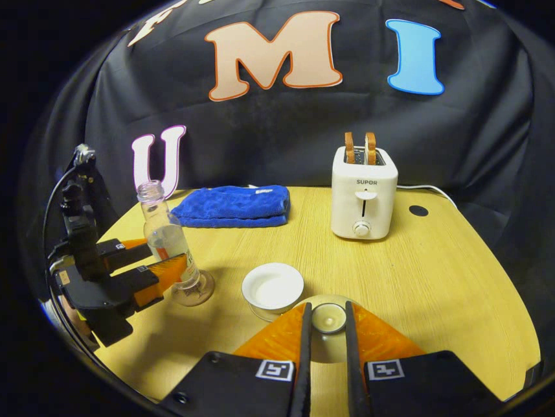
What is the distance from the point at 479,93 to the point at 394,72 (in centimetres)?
26.9

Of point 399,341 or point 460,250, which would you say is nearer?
point 399,341

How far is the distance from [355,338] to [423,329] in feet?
0.75

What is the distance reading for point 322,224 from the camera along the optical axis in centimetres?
48.8

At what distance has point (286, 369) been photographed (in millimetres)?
61

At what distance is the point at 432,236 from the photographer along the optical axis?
368mm

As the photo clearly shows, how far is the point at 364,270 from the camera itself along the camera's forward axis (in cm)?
33.3

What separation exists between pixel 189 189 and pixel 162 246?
590 mm

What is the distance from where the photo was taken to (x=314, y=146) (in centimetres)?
59.7

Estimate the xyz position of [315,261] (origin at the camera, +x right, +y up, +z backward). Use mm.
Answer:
(69, -114, -378)

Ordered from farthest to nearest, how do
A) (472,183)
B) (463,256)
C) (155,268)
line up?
(472,183), (463,256), (155,268)

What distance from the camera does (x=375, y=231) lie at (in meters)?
0.38

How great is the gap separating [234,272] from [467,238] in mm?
526

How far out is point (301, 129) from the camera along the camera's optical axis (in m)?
0.58

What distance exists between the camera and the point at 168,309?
12.23 inches

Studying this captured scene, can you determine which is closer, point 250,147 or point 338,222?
point 338,222

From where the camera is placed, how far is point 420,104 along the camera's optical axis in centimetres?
40.4

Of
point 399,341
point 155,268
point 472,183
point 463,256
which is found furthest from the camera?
point 472,183

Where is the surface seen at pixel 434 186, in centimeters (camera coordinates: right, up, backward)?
(47.8, 8.6, -50.7)

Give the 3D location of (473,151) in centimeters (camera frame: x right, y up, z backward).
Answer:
(55.3, 20.8, -38.5)

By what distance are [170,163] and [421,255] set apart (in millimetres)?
839

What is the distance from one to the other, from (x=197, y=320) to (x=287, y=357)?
0.948 ft

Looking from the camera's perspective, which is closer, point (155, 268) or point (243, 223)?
point (155, 268)
